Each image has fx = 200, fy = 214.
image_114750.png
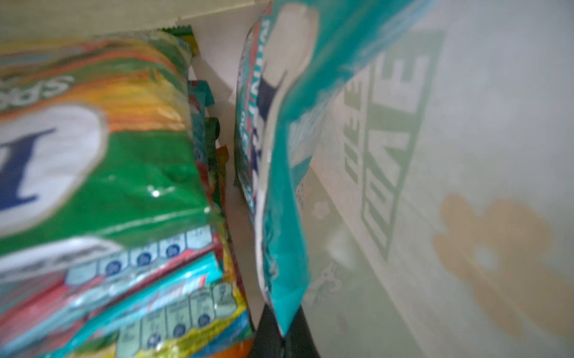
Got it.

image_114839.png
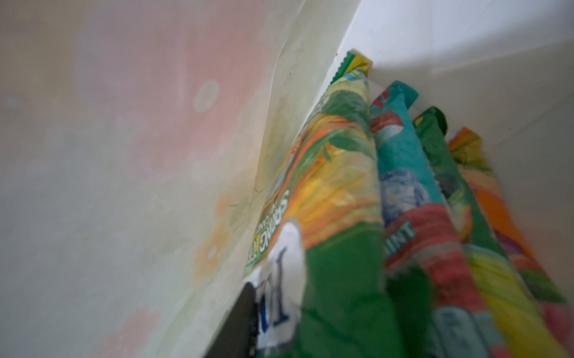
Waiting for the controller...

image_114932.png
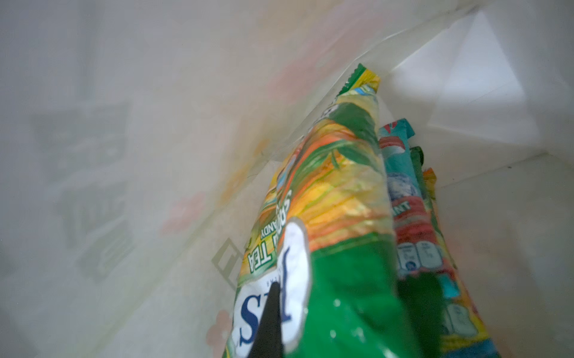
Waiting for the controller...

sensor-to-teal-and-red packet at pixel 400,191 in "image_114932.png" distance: 0.133 metres
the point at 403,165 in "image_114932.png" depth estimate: 0.150 metres
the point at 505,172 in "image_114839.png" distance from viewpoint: 0.110 metres
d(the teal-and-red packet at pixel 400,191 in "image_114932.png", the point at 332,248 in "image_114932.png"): 0.094 metres
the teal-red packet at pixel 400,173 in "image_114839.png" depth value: 0.091 metres
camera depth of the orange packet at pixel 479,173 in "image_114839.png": 0.113 metres
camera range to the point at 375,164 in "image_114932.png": 0.080 metres
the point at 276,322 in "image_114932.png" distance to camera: 0.068 metres
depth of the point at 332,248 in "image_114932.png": 0.064 metres
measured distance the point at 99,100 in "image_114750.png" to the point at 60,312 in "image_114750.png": 0.062 metres
